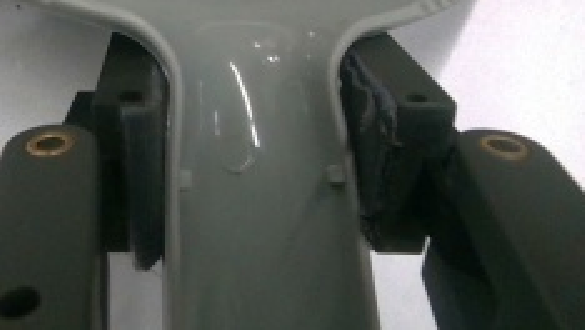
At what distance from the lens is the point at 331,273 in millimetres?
84

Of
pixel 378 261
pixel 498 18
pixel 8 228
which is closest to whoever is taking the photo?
pixel 8 228

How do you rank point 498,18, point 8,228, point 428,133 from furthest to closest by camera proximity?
point 498,18
point 428,133
point 8,228

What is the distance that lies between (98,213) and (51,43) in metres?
0.058

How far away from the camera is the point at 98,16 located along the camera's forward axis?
0.265ft

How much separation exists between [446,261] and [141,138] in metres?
0.046

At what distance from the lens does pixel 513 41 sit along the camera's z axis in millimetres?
147

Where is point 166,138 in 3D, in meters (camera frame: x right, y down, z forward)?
(-0.019, -0.004, 0.081)

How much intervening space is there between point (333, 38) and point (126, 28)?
0.035 m

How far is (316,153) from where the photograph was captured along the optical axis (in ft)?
0.292

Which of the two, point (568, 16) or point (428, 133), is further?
point (568, 16)

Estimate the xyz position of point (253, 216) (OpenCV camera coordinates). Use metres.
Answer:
(-0.006, 0.008, 0.084)

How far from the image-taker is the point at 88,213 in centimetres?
6.0

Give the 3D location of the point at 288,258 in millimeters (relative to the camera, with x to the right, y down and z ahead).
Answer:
(-1, 14, 84)

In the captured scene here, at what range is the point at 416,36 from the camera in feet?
0.446

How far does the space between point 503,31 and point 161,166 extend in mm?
105

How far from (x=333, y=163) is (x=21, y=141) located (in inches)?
1.87

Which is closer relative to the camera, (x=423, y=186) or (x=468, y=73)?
(x=423, y=186)

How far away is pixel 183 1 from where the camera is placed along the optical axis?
0.100 m

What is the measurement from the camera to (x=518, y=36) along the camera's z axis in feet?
0.485

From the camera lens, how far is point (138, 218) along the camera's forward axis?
79mm

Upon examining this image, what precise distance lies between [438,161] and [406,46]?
2.35 inches
